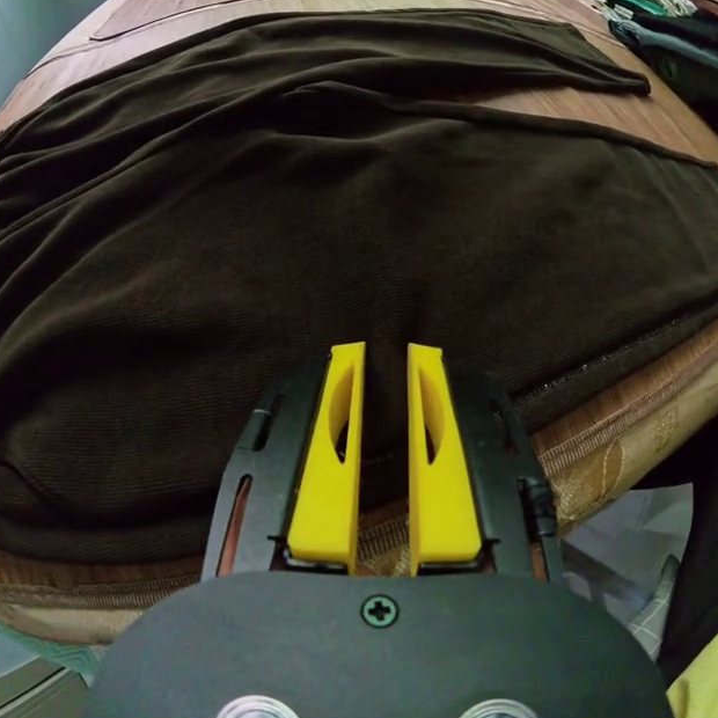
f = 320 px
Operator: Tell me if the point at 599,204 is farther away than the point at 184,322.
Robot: yep
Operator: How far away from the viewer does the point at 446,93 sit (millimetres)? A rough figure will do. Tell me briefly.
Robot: Roughly 229 millimetres.
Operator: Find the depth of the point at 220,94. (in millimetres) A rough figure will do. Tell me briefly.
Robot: Close to 210 millimetres.
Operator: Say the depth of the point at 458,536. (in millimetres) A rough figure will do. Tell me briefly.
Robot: Roughly 63 millimetres.
